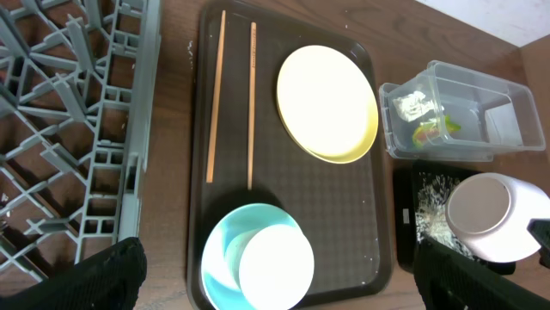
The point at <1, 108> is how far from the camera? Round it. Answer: It's roughly 24 centimetres from the lens.
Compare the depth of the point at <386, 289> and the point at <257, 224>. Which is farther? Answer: The point at <386, 289>, by depth.
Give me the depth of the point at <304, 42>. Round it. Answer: It's roughly 44 centimetres from the lens.
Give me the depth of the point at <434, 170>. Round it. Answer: Close to 49 centimetres.
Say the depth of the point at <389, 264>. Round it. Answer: I'd estimate 42 centimetres.
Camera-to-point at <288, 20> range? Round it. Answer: About 43 centimetres.
